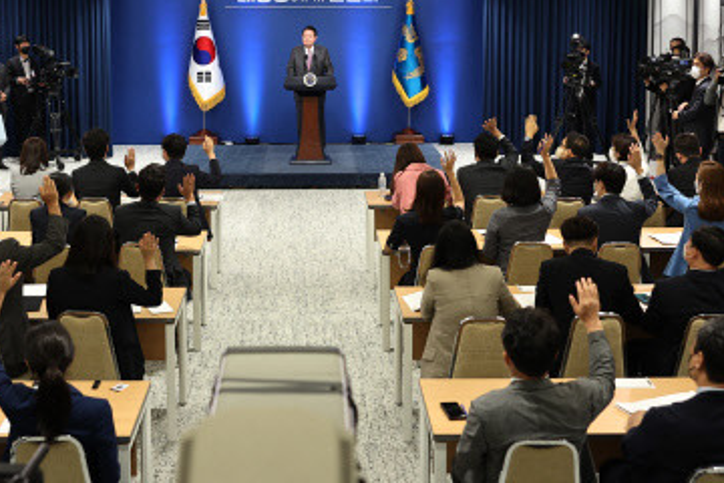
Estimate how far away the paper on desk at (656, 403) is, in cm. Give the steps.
Edges: (618, 407), (695, 394)
Physical size ~ 29.3 cm
Size in pixels = sqrt((695 - 618)**2 + (407 - 394)**2) = 78 px
Focal length ~ 1110 px
Depth = focal length * physical size / size in pixels = 1110 * 29.3 / 78 = 417.0 cm
